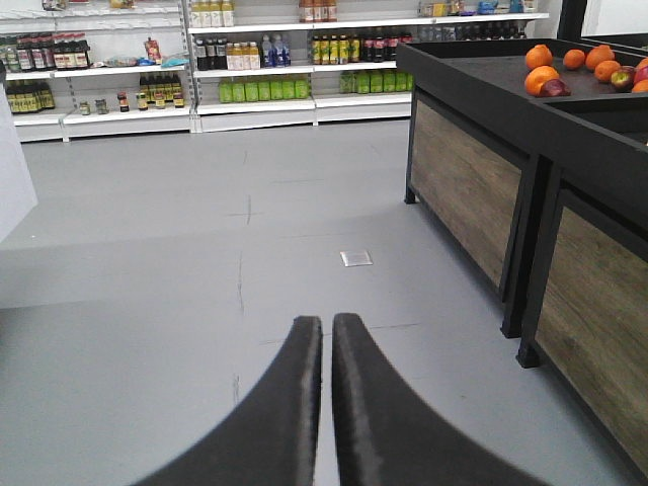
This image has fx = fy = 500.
- What is the depth value of the spot at <186, 108>? Report lengths in m. Number only.
= 3.89
- What distance separates the spot at <487, 64> from the camera? Report lengths in m. Number only.
= 2.07
- Work out how far the produce stand at <460, 181> is from the camera's viewpoint. Report lengths in m. Number only.
= 1.83
